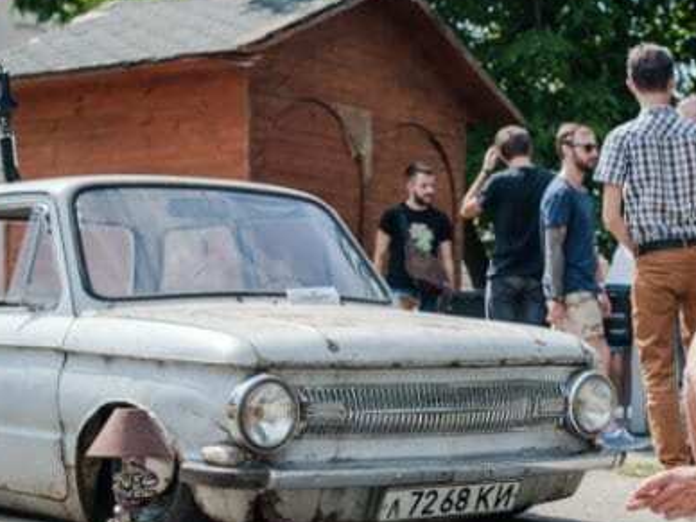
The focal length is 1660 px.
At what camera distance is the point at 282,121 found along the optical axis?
47.8 ft

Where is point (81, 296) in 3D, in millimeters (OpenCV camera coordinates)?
(-1186, 161, 7451)

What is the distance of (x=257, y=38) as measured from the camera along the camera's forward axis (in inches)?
545

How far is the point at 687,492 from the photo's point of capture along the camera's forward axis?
4.21m

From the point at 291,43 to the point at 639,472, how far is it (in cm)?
657

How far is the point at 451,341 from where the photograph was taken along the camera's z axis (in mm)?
6868

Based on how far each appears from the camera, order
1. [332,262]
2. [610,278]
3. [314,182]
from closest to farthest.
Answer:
[332,262]
[610,278]
[314,182]

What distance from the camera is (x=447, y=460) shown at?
674 centimetres

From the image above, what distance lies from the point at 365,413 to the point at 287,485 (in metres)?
0.48

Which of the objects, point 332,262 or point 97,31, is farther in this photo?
point 97,31

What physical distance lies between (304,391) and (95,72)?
8790mm

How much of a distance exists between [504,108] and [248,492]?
1166 centimetres

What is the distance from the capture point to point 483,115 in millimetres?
17710

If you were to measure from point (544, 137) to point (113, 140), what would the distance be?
7.46m

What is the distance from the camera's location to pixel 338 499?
656 cm

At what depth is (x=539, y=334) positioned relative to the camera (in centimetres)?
737

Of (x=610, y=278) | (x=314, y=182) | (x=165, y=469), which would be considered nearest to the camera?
(x=165, y=469)

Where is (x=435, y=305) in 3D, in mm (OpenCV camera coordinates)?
(634, 327, 12065)

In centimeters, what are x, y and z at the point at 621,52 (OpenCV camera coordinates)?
(367, -279, 2222)

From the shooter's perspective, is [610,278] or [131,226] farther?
[610,278]

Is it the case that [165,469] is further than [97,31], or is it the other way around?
[97,31]

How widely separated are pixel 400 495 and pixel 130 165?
869 centimetres

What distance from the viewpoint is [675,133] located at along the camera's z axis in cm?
871
